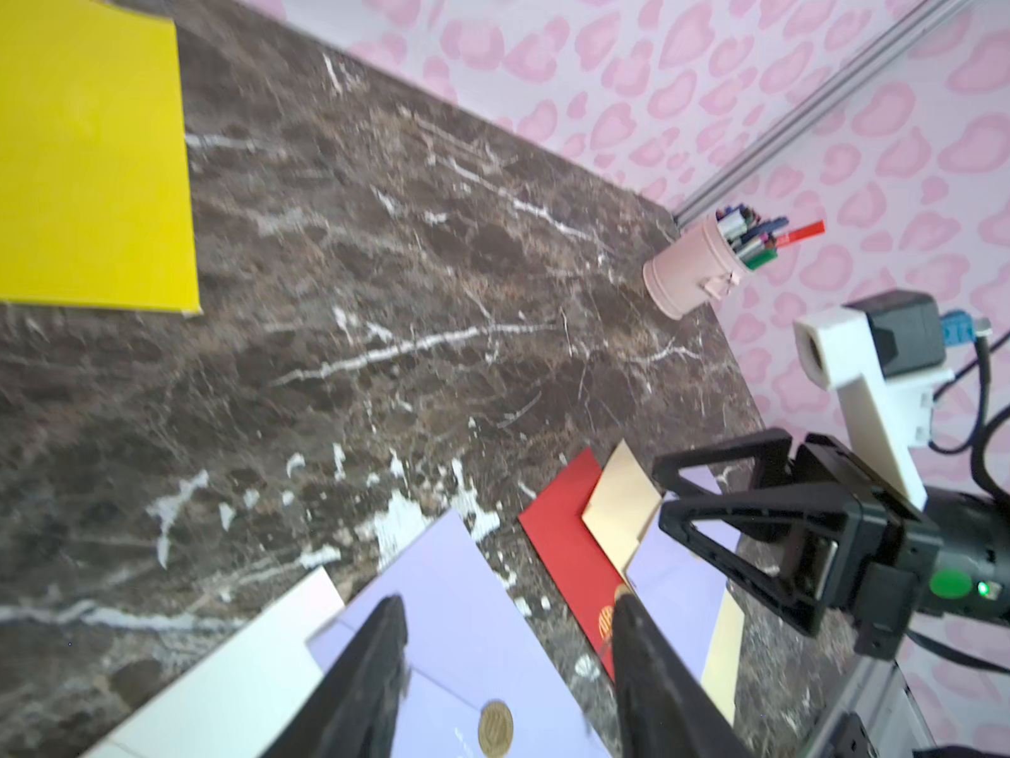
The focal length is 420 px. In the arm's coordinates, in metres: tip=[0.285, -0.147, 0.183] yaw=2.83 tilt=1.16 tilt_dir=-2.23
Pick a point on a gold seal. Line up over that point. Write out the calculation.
Gold seal: pixel (495, 730)
Spot straight below the gripper: (296, 646)
Offset right in the picture ~ 0.123 m
Offset up in the picture ~ -0.038 m
Picture right, in the arm's axes = (cos(yaw), sin(yaw)) = (cos(2.83), sin(2.83)) = (-0.952, 0.307)
Picture up, in the arm's axes = (-sin(yaw), cos(yaw)) = (-0.307, -0.952)
Move = offset right * picture right + offset up * picture up = 0.123 * (-0.952, 0.307) + (-0.038) * (-0.307, -0.952) = (-0.105, 0.074) m
Target = tip + move = (0.285, -0.147) + (-0.105, 0.074) = (0.180, -0.073) m
Length of the move = sqrt((-0.105)**2 + 0.074**2) = 0.128 m
Lined up already (within 0.02 m)? 0.128 >= 0.02, so no
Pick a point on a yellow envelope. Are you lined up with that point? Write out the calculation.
Yellow envelope: pixel (53, 187)
Spot straight below the gripper: (296, 646)
Offset right in the picture ~ -0.170 m
Offset up in the picture ~ 0.190 m
Picture right, in the arm's axes = (cos(yaw), sin(yaw)) = (cos(2.83), sin(2.83)) = (-0.952, 0.307)
Picture up, in the arm's axes = (-sin(yaw), cos(yaw)) = (-0.307, -0.952)
Move = offset right * picture right + offset up * picture up = -0.170 * (-0.952, 0.307) + 0.190 * (-0.307, -0.952) = (0.104, -0.233) m
Target = tip + move = (0.285, -0.147) + (0.104, -0.233) = (0.389, -0.380) m
Length of the move = sqrt(0.104**2 + (-0.233)**2) = 0.255 m
Lined up (within 0.02 m)? 0.255 >= 0.02, so no
